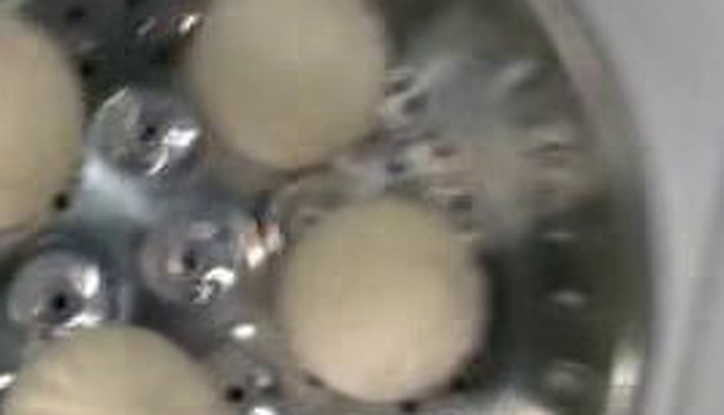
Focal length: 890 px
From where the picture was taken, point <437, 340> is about 31 cm away.
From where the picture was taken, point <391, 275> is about 31 cm away.
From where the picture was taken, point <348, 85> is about 33 cm away.
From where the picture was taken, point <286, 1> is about 33 cm away.
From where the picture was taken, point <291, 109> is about 33 cm away.
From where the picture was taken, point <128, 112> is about 33 cm away.
